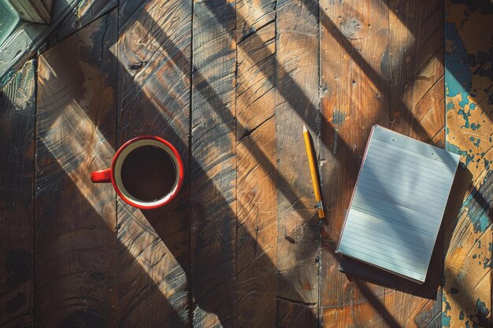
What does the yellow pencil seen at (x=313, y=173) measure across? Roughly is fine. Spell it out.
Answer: seven millimetres
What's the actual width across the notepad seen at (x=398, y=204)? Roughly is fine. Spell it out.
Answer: one hundred twenty-nine millimetres
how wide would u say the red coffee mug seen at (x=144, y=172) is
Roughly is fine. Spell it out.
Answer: one hundred three millimetres
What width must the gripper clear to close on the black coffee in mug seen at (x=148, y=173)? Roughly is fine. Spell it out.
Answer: seventy-nine millimetres
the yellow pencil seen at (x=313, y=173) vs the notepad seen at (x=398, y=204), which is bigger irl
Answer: the notepad
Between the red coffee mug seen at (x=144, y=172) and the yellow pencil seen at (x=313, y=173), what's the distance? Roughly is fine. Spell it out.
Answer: two hundred forty-two millimetres
